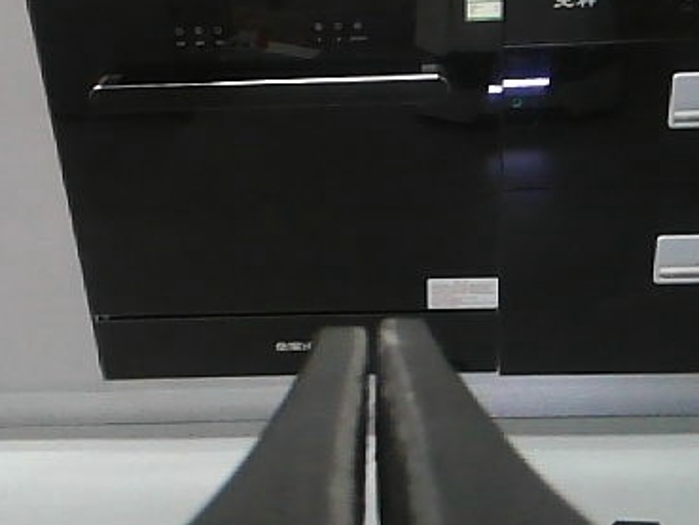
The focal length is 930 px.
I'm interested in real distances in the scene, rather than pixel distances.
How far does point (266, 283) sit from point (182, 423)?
30.3 centimetres

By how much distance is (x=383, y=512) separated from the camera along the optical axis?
0.116 metres

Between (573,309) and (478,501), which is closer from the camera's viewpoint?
(478,501)

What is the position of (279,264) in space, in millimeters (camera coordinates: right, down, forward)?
(-97, 2, 1311)

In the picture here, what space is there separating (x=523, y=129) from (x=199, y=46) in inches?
16.63

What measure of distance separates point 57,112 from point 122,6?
0.559 ft

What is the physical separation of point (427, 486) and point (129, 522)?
52.67 inches

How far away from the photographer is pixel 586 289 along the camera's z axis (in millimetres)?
1318

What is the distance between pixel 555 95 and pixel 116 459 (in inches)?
32.74

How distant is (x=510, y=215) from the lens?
49.56 inches

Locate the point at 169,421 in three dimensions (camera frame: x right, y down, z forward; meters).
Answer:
(-0.275, 0.240, 1.490)

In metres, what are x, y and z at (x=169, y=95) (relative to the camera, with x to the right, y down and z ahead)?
(-0.226, -0.208, 1.168)

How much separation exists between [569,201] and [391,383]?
1.183 m

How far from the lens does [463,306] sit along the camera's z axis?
4.402 feet

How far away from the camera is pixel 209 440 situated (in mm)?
1479

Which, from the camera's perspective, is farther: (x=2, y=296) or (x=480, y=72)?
(x=2, y=296)

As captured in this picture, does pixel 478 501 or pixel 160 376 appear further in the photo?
pixel 160 376

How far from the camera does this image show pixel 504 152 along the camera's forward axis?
1210 mm

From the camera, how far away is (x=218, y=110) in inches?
46.67

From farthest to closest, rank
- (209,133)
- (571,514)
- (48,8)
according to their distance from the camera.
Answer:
(209,133), (48,8), (571,514)

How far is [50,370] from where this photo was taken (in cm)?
142.9

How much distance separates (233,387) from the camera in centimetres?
144.4

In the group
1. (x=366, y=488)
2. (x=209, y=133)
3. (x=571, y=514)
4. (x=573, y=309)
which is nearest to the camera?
(x=571, y=514)
